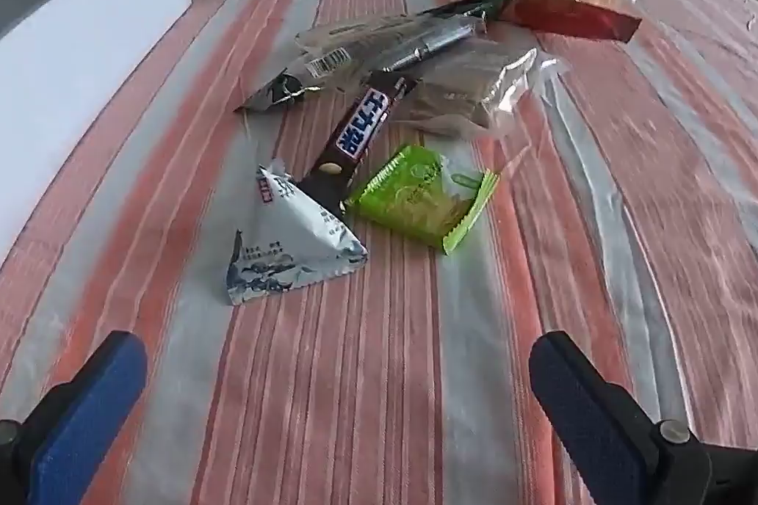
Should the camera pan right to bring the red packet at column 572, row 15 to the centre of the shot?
yes
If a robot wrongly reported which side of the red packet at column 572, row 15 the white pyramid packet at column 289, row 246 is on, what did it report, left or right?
right
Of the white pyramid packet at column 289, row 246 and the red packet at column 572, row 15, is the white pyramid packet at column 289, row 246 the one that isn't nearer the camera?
no
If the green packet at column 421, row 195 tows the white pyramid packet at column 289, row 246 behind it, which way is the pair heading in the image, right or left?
right
